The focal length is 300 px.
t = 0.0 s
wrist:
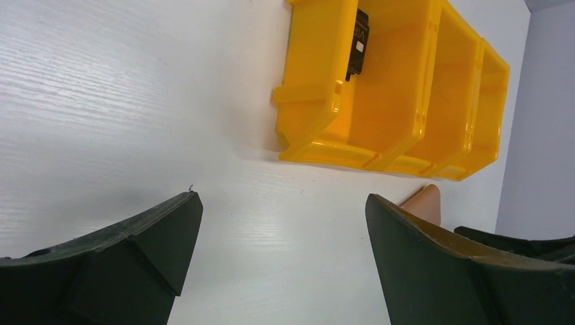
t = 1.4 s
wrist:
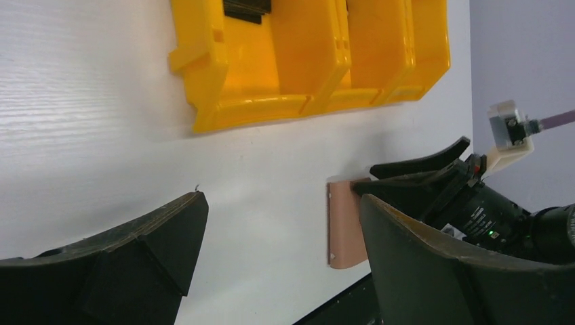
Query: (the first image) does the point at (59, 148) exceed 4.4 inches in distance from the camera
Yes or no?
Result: Yes.
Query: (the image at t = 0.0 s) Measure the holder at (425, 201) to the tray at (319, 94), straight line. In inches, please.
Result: 12.1 inches.
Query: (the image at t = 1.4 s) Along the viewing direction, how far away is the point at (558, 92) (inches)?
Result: 24.0 inches.
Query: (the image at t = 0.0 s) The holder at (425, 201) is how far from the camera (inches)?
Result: 17.3 inches.
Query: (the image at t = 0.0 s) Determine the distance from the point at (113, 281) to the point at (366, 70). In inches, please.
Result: 12.1 inches.
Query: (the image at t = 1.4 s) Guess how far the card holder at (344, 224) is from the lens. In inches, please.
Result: 14.1 inches.
